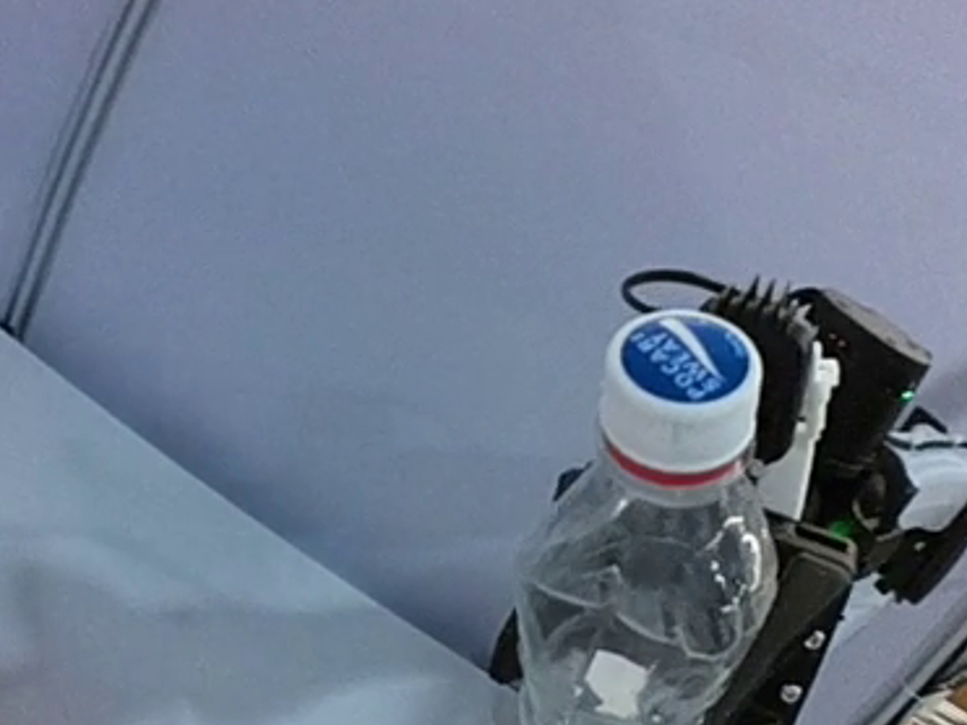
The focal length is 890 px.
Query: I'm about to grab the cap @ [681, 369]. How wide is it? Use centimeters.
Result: 2.9
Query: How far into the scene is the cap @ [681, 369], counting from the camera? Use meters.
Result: 0.156
